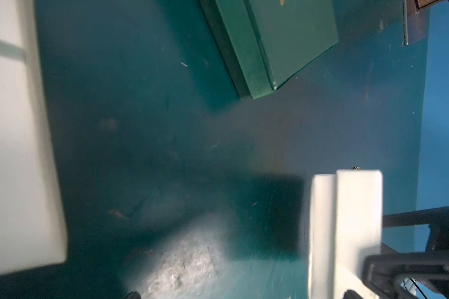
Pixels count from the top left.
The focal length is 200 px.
The picture puts the dark green jewelry box at pixel [273, 27] at a depth of ten centimetres.
For a straight-on approach to the dark green jewelry box at pixel [273, 27], shift the end effector two centimetres to the right and eleven centimetres up.
